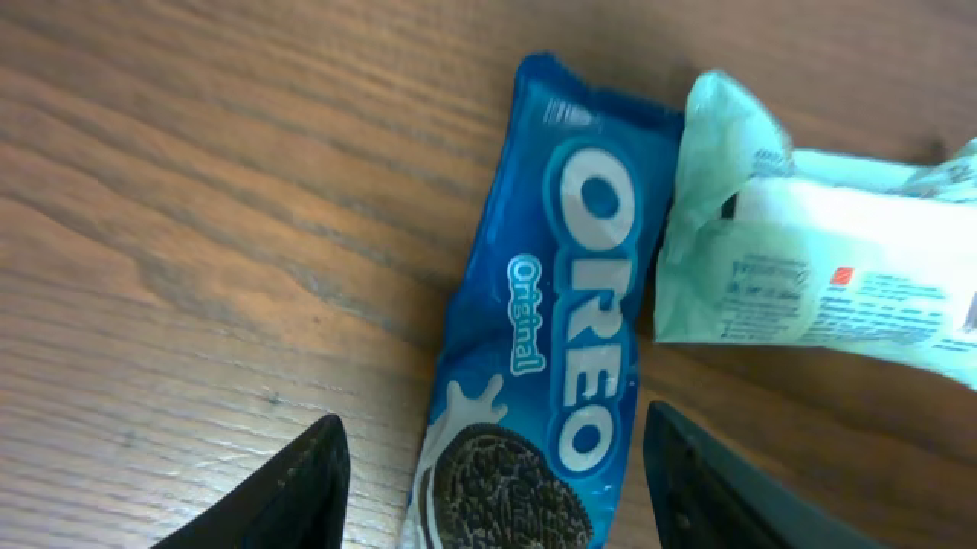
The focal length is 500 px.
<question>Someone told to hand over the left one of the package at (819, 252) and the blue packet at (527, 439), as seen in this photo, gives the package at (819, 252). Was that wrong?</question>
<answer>yes</answer>
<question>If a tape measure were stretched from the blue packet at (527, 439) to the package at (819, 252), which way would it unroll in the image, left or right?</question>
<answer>right</answer>
